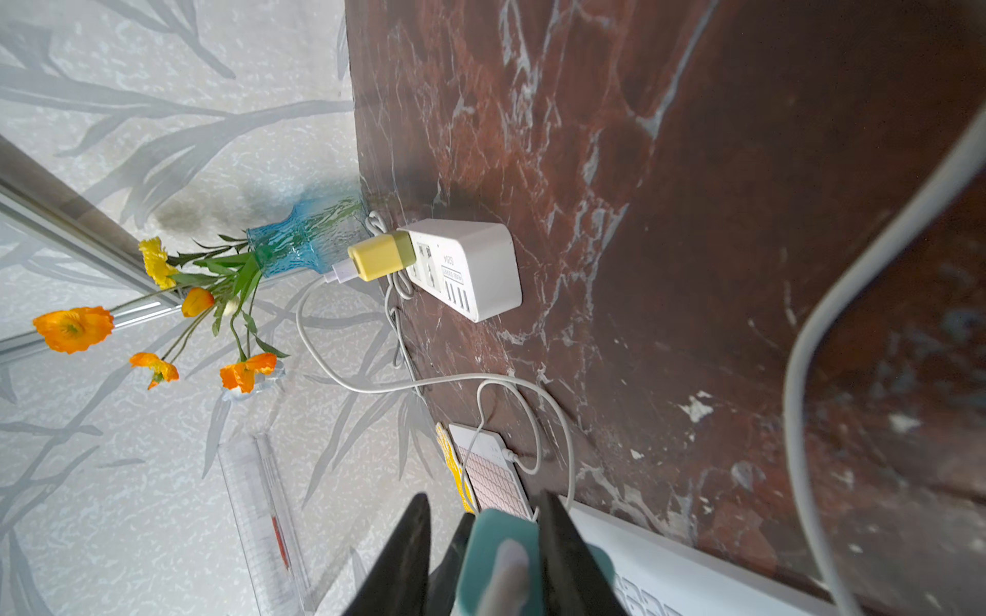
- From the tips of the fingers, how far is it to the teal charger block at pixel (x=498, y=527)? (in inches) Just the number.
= 0.4
